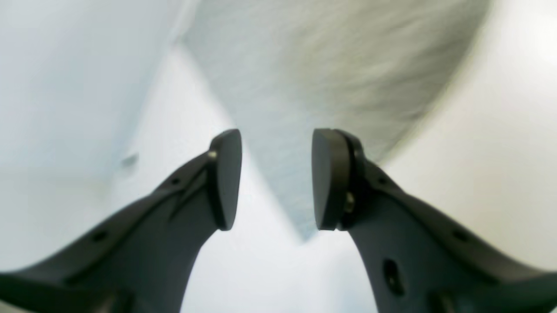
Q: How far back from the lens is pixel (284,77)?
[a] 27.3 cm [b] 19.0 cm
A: a
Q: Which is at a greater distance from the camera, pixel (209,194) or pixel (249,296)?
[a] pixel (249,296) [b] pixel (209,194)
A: a
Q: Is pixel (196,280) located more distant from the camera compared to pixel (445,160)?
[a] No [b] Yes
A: b
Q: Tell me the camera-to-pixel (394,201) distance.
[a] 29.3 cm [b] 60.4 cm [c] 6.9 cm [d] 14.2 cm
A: c
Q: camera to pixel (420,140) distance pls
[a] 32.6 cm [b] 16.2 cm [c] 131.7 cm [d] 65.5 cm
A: b
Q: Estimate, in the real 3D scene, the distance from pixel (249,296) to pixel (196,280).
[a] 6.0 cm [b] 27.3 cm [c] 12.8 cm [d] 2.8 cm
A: c
